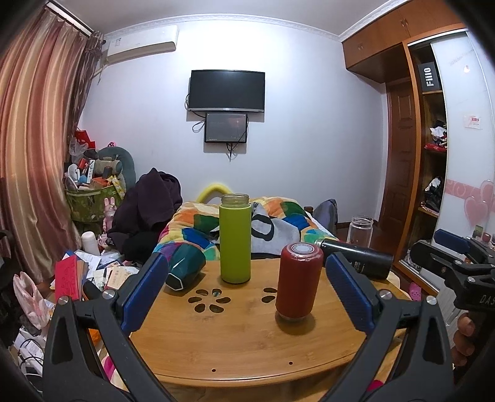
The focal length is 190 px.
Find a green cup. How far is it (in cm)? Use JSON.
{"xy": [235, 239], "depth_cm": 35.2}
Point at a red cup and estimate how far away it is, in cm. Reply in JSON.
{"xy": [299, 280], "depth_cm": 23.0}
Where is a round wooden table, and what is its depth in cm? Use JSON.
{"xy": [247, 337], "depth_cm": 22.5}
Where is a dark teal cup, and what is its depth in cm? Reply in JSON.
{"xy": [185, 270], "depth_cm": 32.5}
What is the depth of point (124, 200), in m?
0.919
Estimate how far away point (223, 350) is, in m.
0.199
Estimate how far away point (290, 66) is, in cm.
165.8
